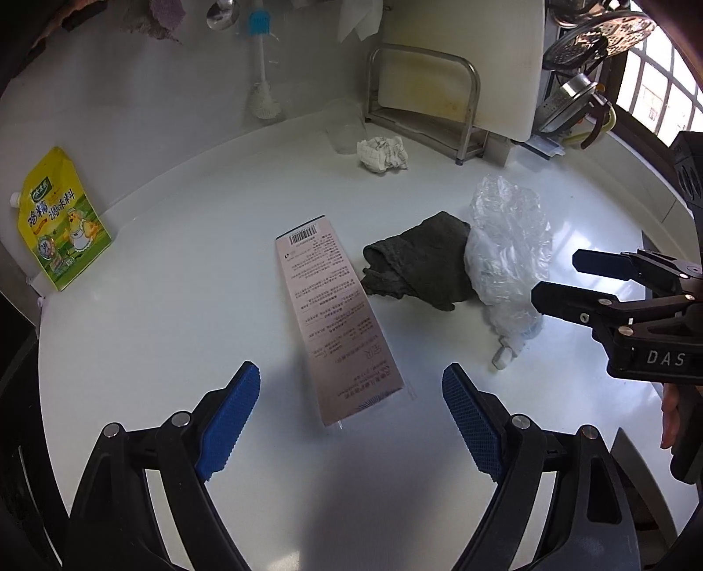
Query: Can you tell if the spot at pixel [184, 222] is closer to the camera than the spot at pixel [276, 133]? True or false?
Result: True.
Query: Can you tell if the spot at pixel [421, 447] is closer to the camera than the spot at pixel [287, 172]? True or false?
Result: True.
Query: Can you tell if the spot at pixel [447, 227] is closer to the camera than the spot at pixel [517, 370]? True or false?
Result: False.
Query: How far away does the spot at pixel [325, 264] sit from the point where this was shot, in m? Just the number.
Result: 0.218
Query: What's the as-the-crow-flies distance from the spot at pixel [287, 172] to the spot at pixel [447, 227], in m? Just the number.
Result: 0.229
